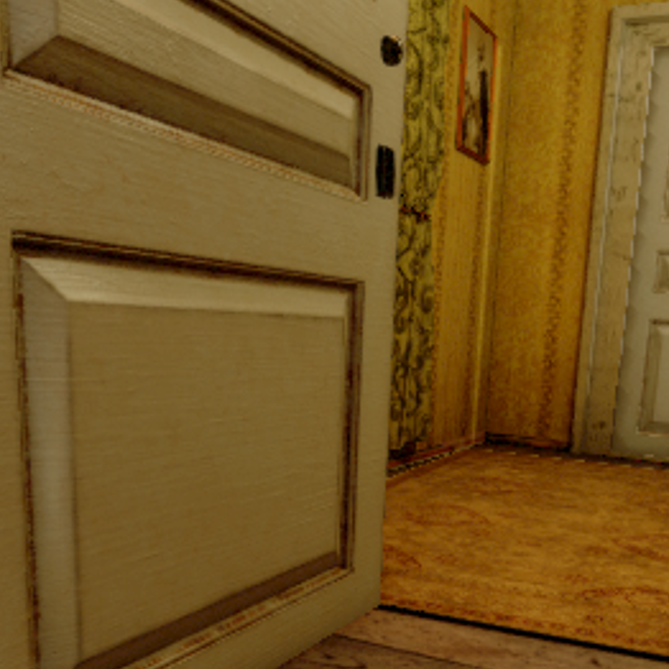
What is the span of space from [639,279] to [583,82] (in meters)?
1.09

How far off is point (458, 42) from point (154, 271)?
3353 millimetres

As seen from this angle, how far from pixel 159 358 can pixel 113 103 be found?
33 cm

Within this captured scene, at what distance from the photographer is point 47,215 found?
1066 millimetres

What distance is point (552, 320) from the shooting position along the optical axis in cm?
471

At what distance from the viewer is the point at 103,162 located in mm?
1142

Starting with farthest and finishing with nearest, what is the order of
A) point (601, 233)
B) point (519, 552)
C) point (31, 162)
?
point (601, 233), point (519, 552), point (31, 162)

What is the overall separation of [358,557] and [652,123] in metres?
3.59

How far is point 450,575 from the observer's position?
2.15 metres

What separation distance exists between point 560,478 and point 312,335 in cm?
247

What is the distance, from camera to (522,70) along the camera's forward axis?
4.85m

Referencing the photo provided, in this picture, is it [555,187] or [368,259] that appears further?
[555,187]

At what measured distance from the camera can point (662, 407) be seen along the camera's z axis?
174 inches

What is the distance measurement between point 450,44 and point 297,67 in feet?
9.25

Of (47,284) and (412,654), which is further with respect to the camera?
(412,654)

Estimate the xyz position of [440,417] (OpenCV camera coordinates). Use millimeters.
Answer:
(573, 456, 4298)

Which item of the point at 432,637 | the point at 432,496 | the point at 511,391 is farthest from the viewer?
the point at 511,391

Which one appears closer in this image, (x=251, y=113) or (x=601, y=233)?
(x=251, y=113)

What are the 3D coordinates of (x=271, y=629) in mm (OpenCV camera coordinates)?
(-116, 556, 1481)

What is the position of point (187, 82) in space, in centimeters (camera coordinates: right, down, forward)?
(-19, -33, 128)

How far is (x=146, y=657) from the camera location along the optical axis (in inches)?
48.6

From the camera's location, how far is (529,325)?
15.7 ft

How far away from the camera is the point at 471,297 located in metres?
4.57
